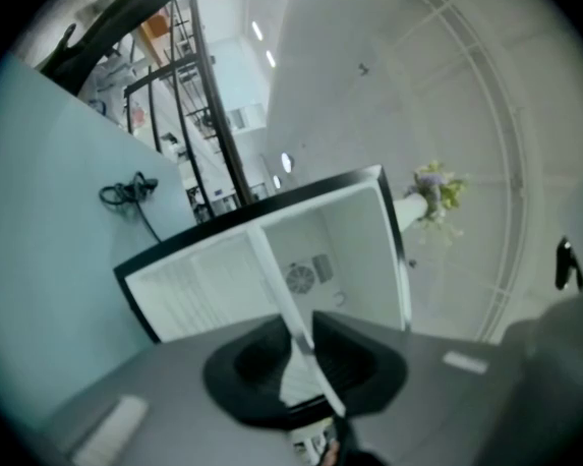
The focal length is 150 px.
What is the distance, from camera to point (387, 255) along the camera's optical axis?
0.241 metres

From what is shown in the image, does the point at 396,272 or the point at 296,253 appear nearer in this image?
the point at 396,272

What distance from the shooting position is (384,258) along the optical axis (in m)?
0.251

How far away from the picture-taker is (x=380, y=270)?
27.0cm

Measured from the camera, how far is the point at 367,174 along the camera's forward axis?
0.695 feet

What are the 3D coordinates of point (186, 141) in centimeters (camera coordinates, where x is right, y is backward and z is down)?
(-56.1, -66.8, -48.4)

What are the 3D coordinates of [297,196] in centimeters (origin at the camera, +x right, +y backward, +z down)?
(0.8, -19.5, -4.7)

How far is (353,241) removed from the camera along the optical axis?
0.323 meters

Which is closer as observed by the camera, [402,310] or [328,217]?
[402,310]

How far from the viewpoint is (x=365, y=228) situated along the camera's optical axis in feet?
0.882

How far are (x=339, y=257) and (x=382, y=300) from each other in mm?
164

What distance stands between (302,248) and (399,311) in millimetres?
276

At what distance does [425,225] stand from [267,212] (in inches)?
19.97

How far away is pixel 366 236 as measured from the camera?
0.275m

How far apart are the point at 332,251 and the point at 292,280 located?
0.456ft

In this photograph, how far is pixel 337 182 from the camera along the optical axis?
0.204m
